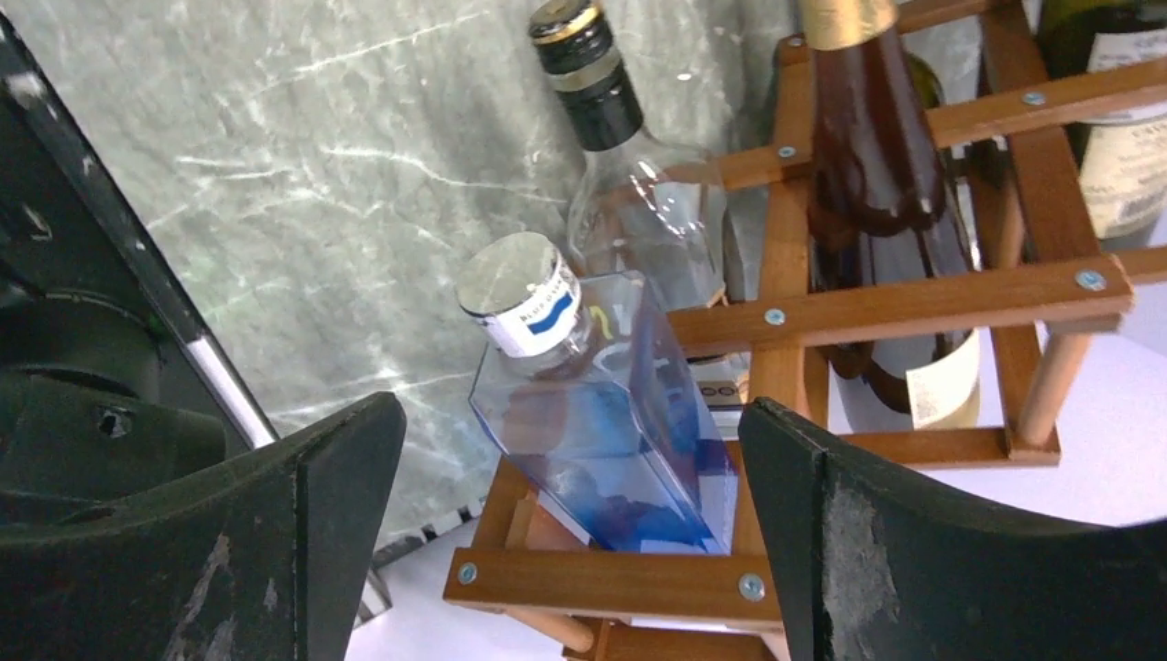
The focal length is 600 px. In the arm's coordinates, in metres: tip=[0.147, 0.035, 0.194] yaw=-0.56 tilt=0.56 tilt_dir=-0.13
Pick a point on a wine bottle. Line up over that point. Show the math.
Wine bottle: pixel (889, 237)
Spot straight below the gripper: (514, 328)
Offset right in the picture ≈ 0.174 m
Offset up in the picture ≈ -0.018 m (measured in the arm's xy plane; from this camera angle, the point appears above the landing spot)
Picture right, in the arm's axes = (cos(yaw), sin(yaw)) = (cos(-0.56), sin(-0.56)) = (0.847, -0.531)
Picture up, in the arm's axes = (-sin(yaw), cos(yaw)) = (0.531, 0.847)
Move = offset right × picture right + offset up × picture up = 0.174 × (0.847, -0.531) + (-0.018) × (0.531, 0.847) = (0.138, -0.108) m
Goal = tip + move = (0.147, 0.035) + (0.138, -0.108) = (0.285, -0.073) m
Distance to move = √(0.138² + (-0.108)²) = 0.175 m
Lined up before the move (within 0.02 m)? 0.175 ≥ 0.02, so no
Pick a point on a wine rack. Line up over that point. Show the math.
Wine rack: pixel (569, 588)
Spot straight below the gripper: (514, 328)
Offset right in the picture ≈ -0.003 m
Offset up in the picture ≈ -0.090 m
Picture right, in the arm's axes = (cos(yaw), sin(yaw)) = (cos(-0.56), sin(-0.56)) = (0.847, -0.531)
Picture up, in the arm's axes = (-sin(yaw), cos(yaw)) = (0.531, 0.847)
Move = offset right × picture right + offset up × picture up = -0.003 × (0.847, -0.531) + (-0.090) × (0.531, 0.847) = (-0.050, -0.075) m
Goal = tip + move = (0.147, 0.035) + (-0.050, -0.075) = (0.097, -0.040) m
Distance to move = √((-0.050)² + (-0.075)²) = 0.090 m
Lined up before the move (within 0.02 m)? 0.090 ≥ 0.02, so no
